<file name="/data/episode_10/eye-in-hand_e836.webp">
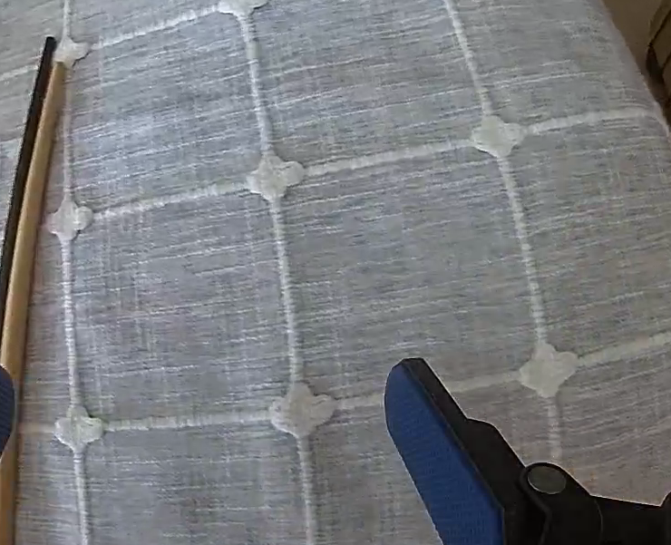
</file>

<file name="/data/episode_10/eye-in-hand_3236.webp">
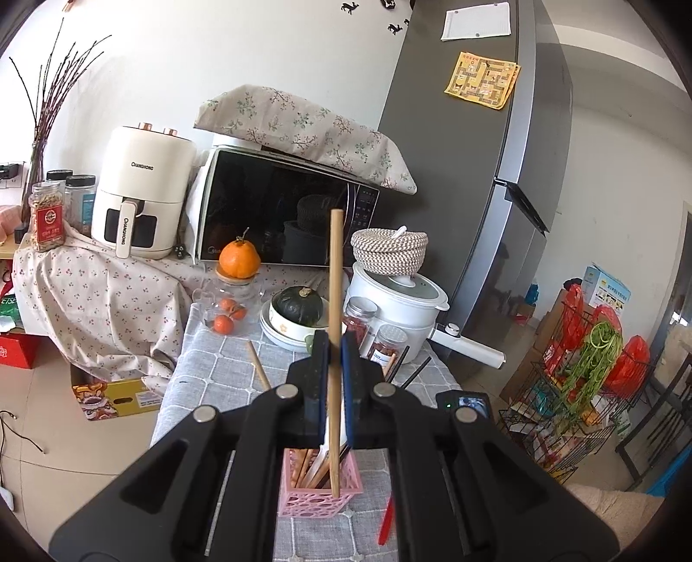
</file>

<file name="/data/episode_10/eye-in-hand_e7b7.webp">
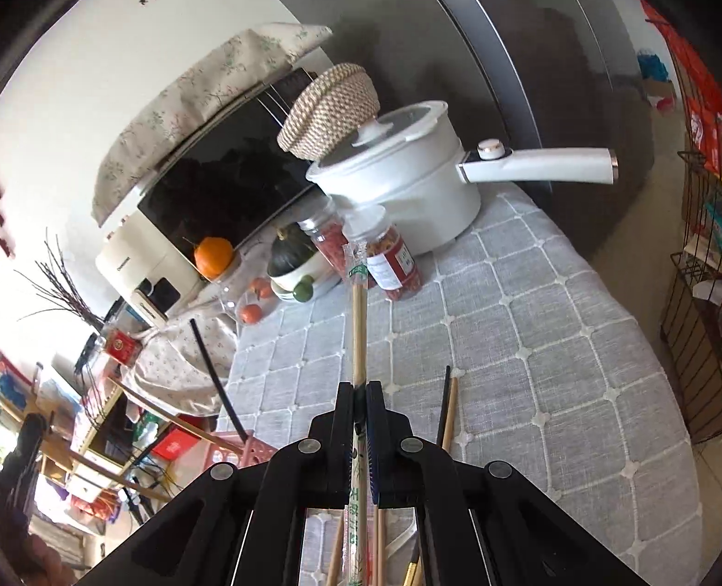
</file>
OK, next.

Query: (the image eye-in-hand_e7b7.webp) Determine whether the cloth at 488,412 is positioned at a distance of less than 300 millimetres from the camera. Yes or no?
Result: Yes
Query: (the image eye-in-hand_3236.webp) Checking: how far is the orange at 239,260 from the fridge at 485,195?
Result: Around 653 millimetres, point to point.
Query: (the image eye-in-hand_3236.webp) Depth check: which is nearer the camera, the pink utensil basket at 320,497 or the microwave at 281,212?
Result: It looks like the pink utensil basket is nearer.
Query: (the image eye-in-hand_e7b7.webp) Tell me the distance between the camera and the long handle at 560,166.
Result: Somewhere near 243 millimetres.
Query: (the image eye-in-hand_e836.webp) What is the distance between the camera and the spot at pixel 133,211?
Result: Approximately 174 millimetres.
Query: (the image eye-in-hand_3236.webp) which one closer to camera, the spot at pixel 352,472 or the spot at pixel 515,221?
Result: The spot at pixel 352,472 is closer to the camera.
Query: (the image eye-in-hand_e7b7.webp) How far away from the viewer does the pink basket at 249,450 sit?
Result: Looks like 215 millimetres.
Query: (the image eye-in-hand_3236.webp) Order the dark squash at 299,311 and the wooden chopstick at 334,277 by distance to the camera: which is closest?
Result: Going with the wooden chopstick.
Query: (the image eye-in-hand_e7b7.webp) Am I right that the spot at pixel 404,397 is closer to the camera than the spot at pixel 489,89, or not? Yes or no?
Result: Yes
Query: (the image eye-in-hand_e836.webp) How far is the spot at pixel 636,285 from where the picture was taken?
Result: The camera is 155 millimetres from the spot at pixel 636,285.
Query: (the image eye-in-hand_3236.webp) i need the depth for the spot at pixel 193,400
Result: Roughly 336 millimetres.
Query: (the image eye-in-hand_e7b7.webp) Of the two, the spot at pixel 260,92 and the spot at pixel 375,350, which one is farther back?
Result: Looks like the spot at pixel 260,92.
